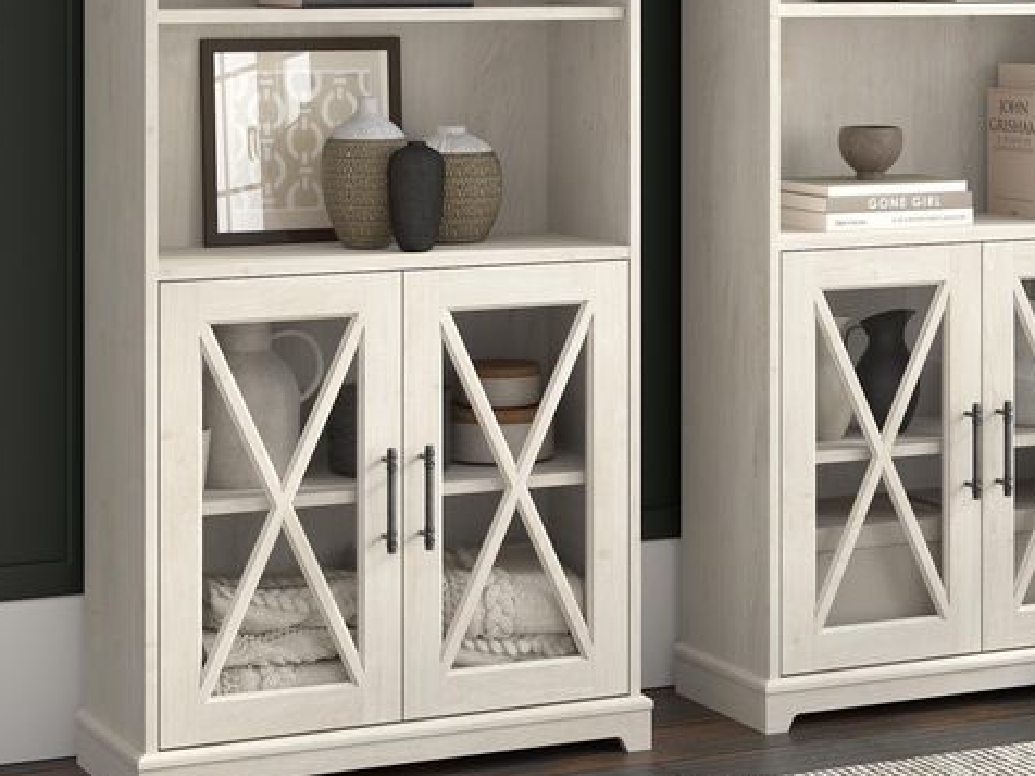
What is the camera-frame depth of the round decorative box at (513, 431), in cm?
414.1
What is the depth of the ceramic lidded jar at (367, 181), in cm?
408.2
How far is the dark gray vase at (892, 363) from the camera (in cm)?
441.4
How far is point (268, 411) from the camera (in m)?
3.953
